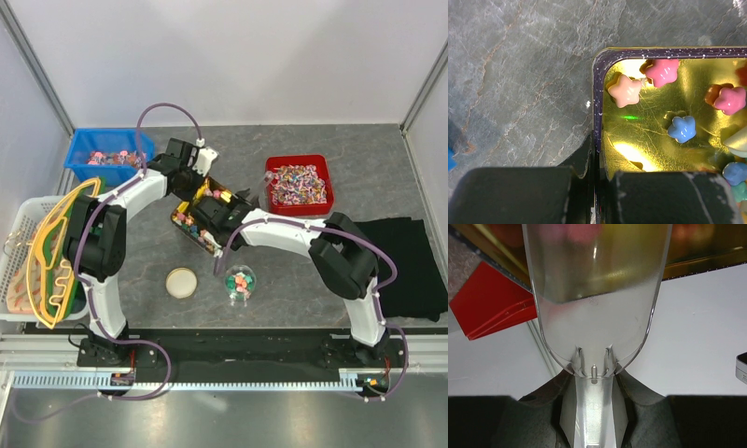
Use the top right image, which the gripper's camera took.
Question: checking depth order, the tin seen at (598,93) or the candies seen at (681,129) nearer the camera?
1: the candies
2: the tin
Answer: 2: the tin

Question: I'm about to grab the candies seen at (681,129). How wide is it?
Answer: 23mm

